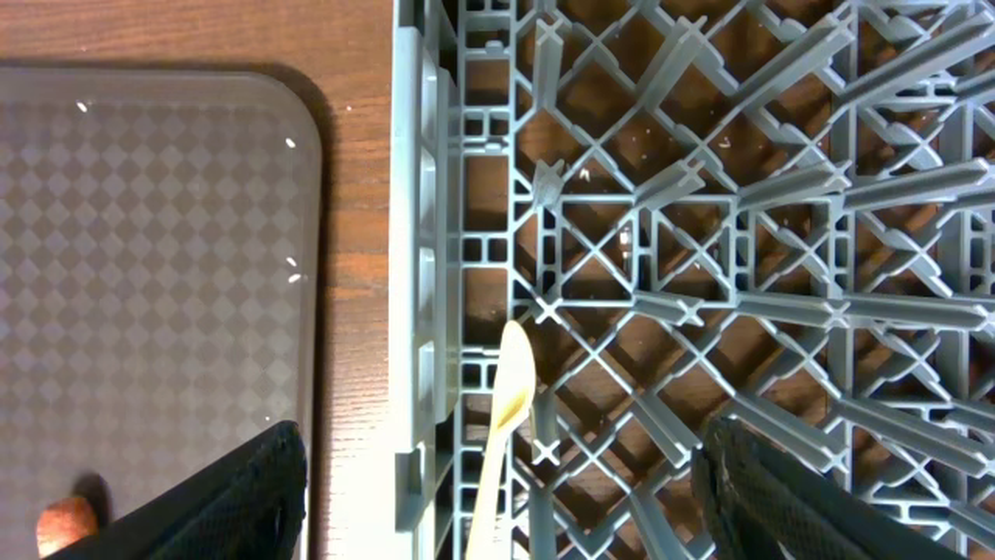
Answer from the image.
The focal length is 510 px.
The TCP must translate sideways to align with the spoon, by 1.1 cm right.
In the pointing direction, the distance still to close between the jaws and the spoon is 13.5 cm.
